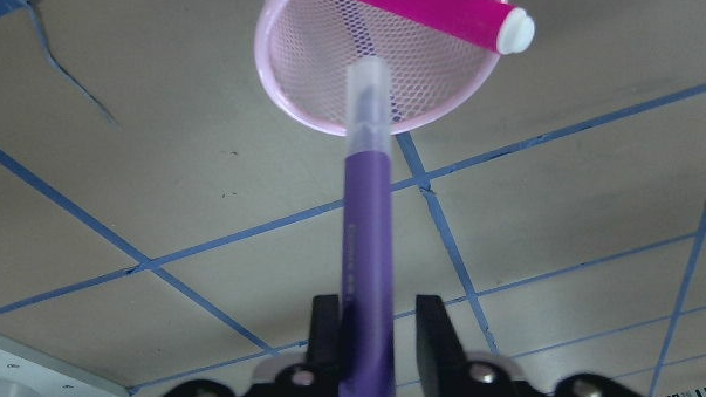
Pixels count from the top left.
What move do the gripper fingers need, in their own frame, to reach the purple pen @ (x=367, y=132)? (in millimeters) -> I'd say 2 millimetres left, 57 millimetres up and 12 millimetres forward.
